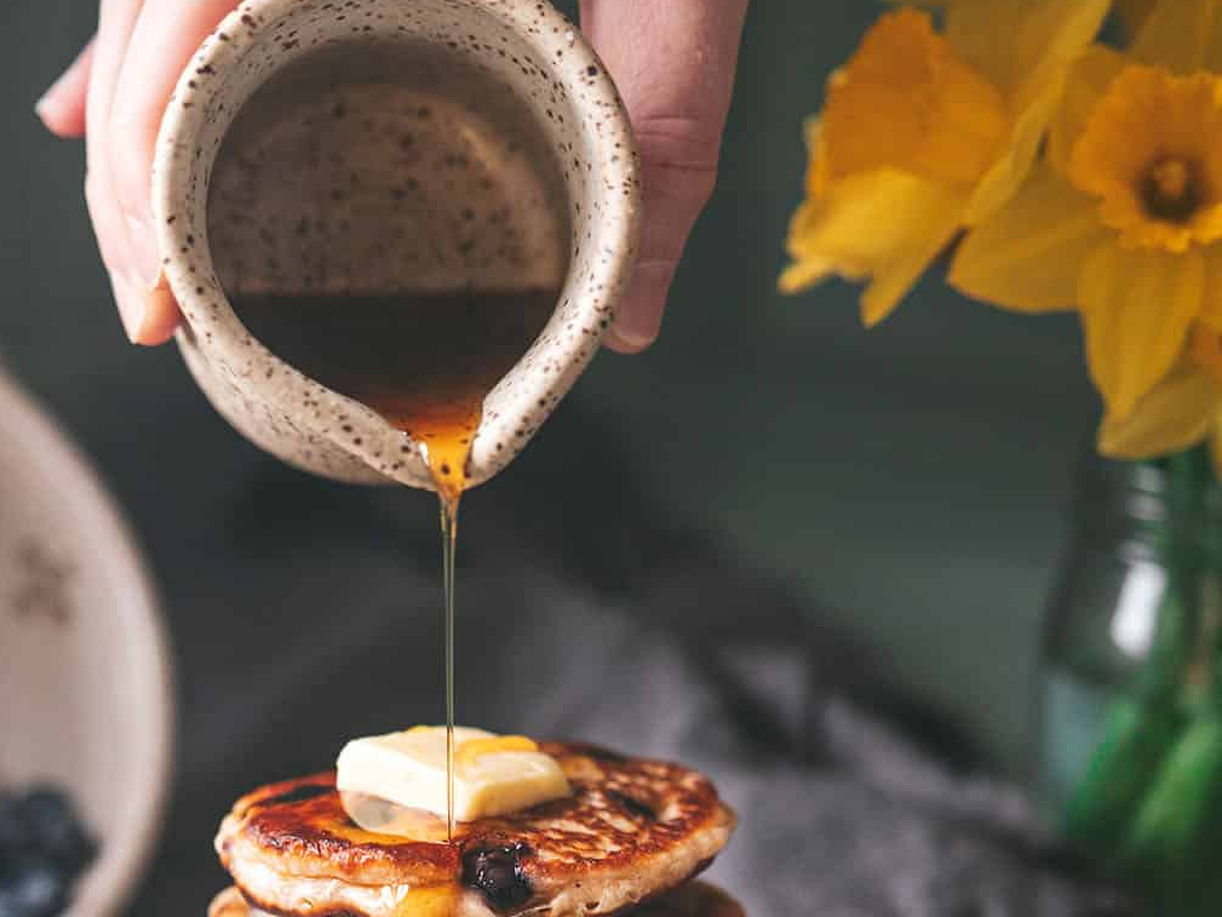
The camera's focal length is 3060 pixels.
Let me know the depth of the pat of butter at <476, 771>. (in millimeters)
593 mm from the camera.
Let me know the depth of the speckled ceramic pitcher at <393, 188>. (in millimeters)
613 mm from the camera.
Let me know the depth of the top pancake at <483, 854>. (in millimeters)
571 mm from the camera.
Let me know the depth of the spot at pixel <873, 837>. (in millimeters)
785 mm from the camera.
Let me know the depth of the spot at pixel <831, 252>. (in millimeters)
683 mm from the camera.
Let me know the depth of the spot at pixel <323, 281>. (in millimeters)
616 mm from the camera.
